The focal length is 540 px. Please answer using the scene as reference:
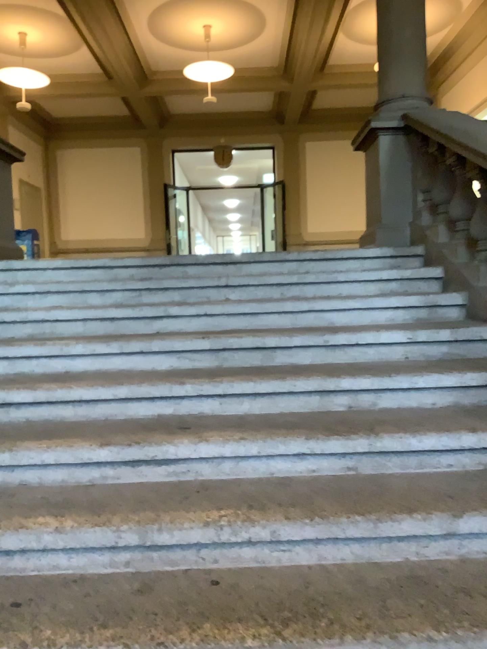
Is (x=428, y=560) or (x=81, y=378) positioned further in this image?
(x=81, y=378)

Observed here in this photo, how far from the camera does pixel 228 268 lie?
3490mm

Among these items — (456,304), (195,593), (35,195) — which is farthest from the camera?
(35,195)

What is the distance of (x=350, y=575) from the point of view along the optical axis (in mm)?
1534

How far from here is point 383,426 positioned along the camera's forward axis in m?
1.99

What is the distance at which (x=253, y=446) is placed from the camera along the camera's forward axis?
1.94 metres

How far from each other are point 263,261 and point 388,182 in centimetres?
125

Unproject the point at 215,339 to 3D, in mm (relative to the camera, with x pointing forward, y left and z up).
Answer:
(2648, 131, -109)

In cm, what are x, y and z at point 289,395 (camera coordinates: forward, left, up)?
(227, -19, -33)

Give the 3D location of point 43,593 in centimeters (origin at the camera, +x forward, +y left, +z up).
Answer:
(151, 56, -77)

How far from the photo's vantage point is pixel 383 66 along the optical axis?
13.2 feet

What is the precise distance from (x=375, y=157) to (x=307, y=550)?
3.15 m

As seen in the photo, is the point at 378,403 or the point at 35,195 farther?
the point at 35,195

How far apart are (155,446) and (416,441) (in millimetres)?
931

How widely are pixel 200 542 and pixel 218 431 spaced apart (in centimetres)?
48

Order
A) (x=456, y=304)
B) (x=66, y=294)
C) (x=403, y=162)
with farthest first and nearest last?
1. (x=403, y=162)
2. (x=66, y=294)
3. (x=456, y=304)

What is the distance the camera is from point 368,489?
177 cm

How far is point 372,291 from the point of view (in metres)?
3.09

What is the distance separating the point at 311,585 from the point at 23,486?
1034 millimetres

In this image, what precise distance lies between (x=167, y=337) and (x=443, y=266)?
1720 mm

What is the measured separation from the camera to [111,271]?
3.57 m

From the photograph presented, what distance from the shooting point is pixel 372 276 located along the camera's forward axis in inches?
125

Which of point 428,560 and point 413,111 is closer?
point 428,560
